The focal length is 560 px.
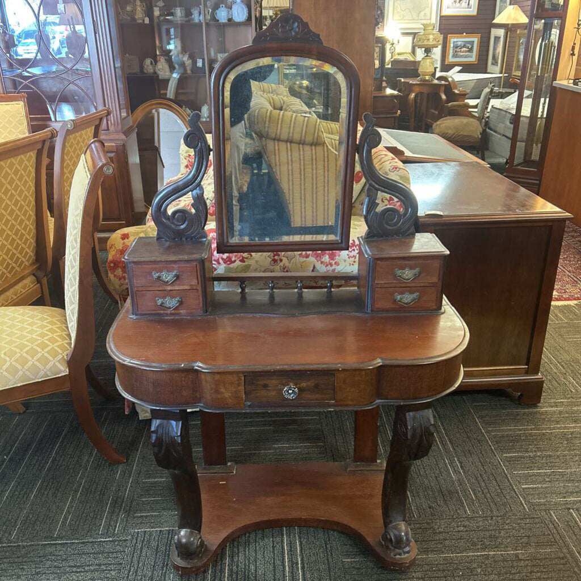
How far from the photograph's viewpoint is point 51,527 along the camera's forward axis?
1652 millimetres

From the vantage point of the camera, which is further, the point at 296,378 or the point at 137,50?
the point at 137,50

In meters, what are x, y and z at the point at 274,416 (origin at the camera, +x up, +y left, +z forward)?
(-0.48, 0.06, 2.13)

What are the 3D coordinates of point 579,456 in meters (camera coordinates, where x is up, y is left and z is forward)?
(-0.56, -0.98, 1.90)

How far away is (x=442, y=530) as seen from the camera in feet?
5.32

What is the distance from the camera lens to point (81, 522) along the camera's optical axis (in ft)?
5.47

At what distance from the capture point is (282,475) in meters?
1.71

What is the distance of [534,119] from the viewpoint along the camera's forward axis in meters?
4.72

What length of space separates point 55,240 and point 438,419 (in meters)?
1.78

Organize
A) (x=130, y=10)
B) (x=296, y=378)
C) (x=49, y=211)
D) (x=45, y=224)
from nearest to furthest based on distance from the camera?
1. (x=296, y=378)
2. (x=45, y=224)
3. (x=49, y=211)
4. (x=130, y=10)

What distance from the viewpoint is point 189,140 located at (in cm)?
126

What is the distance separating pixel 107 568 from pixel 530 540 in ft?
3.84

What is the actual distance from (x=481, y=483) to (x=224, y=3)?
3.90m

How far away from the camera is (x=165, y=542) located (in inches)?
62.7

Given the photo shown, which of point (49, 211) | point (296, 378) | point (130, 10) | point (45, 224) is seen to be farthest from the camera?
point (130, 10)

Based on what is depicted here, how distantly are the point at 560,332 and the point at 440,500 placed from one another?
4.47ft

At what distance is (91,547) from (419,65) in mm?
8096

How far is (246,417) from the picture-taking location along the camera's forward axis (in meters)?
2.13

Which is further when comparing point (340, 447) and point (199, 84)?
point (199, 84)

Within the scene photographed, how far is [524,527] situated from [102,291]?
2459 millimetres

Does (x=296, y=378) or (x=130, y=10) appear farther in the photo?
(x=130, y=10)

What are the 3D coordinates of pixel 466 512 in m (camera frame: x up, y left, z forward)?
(-0.66, -0.53, 1.68)

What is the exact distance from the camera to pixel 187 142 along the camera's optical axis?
1264 mm
